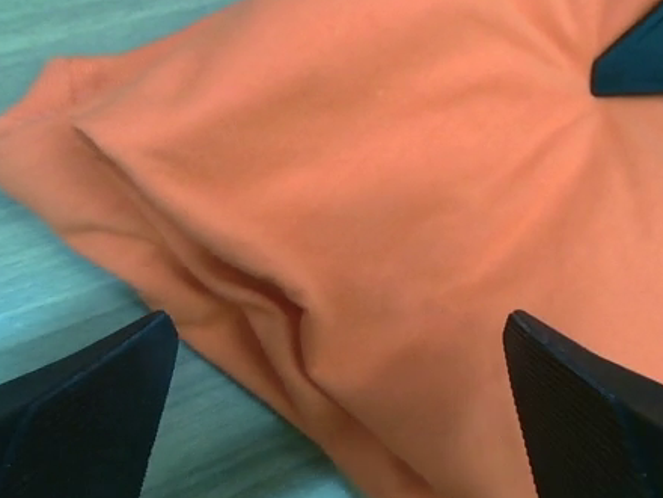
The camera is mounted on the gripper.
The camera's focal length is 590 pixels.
Input: What's the distance to the spot at (101,442) from the camera position? Use a full sentence.
Output: Seen from the camera, the spot at (101,442) lies at a depth of 111 mm.
Input: Tell me by how much the spot at (594,248) is farther from the camera than the spot at (526,427). Use a full sentence.
Output: The spot at (594,248) sits deeper in the scene than the spot at (526,427), by 56 mm.
Input: Quick one: the spot at (30,305) or the spot at (88,433), which is farther out from the camera? Use a full sentence.
Output: Out of the spot at (88,433) and the spot at (30,305), the one further from the camera is the spot at (30,305).
Input: What's the z-distance of the spot at (457,33) from the camera? Use a full sentence.
Output: The scene depth at the spot at (457,33) is 180 mm.
